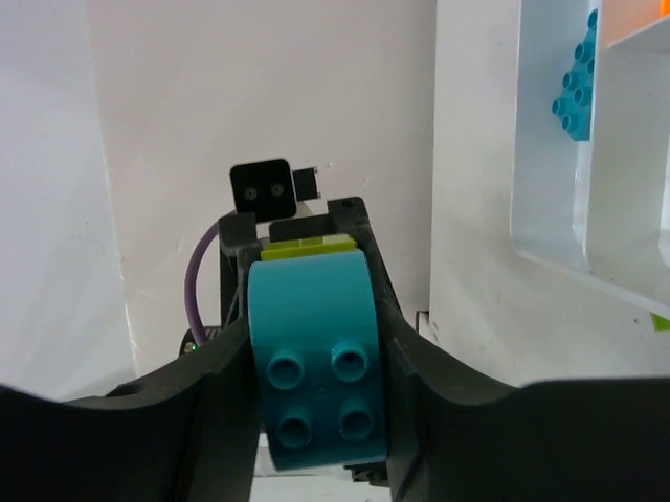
the lime green lego brick at <338, 243> fingertip range (inches): 0.9
end effector tip to the teal lego at <312, 318> distance (inches): 1.8
